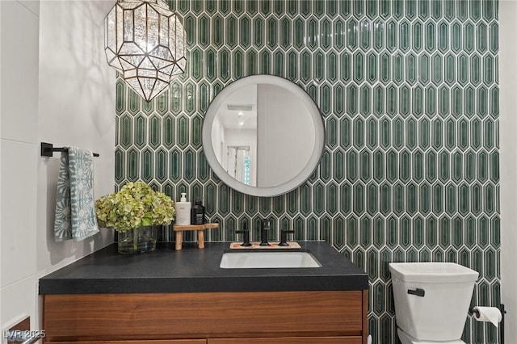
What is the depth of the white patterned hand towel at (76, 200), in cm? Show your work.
Edges: (76, 148), (76, 241)
True size ≈ 35.8 cm
Size in pixels = 241 − 148 = 93 px
Focal length ≈ 380 px
Depth = focal length × true size ÷ size in pixels = 380 × 35.8 ÷ 93 = 146.3 cm
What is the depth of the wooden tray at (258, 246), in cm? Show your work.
Edges: (229, 245), (300, 245)
True size ≈ 38.3 cm
Size in pixels = 300 − 229 = 71 px
Depth = focal length × true size ÷ size in pixels = 380 × 38.3 ÷ 71 = 205.0 cm
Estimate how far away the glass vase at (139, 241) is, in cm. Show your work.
Edges: (117, 242), (156, 238)
True size ≈ 18.8 cm
Size in pixels = √((156 − 117)² + (242 − 238)²) = 39 px
Depth = focal length × true size ÷ size in pixels = 380 × 18.8 ÷ 39 = 183.2 cm
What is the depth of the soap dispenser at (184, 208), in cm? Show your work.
Edges: (182, 192), (182, 225)
True size ≈ 17.4 cm
Size in pixels = 225 − 192 = 33 px
Depth = focal length × true size ÷ size in pixels = 380 × 17.4 ÷ 33 = 200.4 cm
